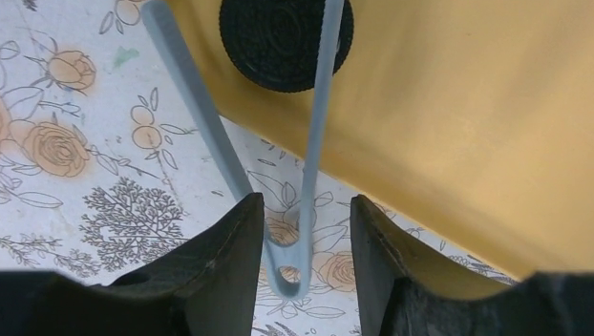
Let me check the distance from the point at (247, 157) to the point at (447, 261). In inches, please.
It's about 4.3 inches.
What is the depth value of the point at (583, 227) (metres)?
Roughly 0.184 metres.
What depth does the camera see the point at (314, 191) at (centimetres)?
18.5 centimetres or so.
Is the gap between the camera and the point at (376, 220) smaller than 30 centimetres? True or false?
true
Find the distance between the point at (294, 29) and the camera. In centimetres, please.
The camera is 13.8 centimetres from the point at (294, 29).
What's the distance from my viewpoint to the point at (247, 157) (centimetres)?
Around 18.0 centimetres.
